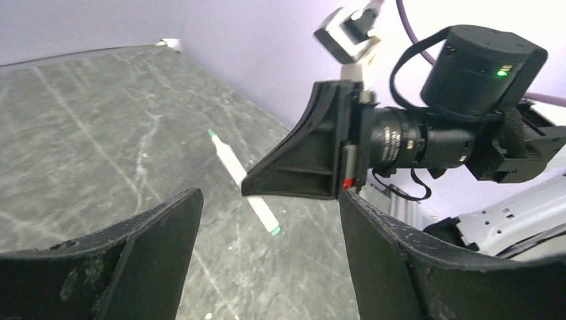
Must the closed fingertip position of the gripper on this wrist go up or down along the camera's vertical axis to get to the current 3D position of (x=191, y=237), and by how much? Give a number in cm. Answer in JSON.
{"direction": "down", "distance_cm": 1.8}

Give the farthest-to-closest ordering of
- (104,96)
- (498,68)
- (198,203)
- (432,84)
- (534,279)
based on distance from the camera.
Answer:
(104,96) → (432,84) → (498,68) → (198,203) → (534,279)

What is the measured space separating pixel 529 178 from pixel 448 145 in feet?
0.291

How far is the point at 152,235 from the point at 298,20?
0.678 m

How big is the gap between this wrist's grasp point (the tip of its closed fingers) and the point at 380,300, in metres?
0.075

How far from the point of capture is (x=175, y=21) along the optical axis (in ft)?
2.488

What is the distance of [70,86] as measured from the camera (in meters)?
0.495

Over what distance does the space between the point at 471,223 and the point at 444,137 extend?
0.260 m

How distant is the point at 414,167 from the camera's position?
26.2 cm

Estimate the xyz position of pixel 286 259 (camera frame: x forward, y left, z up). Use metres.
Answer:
(0.448, -0.007, -0.151)

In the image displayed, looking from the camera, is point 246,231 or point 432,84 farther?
point 246,231

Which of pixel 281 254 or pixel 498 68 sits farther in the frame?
pixel 281 254

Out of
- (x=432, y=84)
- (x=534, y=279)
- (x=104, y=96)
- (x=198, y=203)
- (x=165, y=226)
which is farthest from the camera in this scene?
(x=104, y=96)

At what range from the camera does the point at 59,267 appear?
54 millimetres

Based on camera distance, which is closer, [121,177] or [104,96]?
[121,177]

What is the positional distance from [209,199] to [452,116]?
14.00 inches

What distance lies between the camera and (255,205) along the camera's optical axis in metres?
0.260

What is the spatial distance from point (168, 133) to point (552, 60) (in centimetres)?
71.9

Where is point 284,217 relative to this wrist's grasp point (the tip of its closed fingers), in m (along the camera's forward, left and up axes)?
(0.360, -0.010, -0.081)

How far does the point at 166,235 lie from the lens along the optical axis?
104mm

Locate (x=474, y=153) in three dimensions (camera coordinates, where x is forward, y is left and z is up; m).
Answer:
(0.264, -0.178, 0.008)

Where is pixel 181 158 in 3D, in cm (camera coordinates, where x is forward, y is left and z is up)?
(49.7, 17.4, 0.6)

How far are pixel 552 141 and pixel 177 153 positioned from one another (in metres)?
0.487

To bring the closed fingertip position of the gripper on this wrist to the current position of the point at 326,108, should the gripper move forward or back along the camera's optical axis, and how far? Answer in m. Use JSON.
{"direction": "forward", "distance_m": 0.080}

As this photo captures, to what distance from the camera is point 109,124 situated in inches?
18.74

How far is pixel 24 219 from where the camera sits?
1.054ft

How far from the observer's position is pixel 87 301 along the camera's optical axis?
63 millimetres
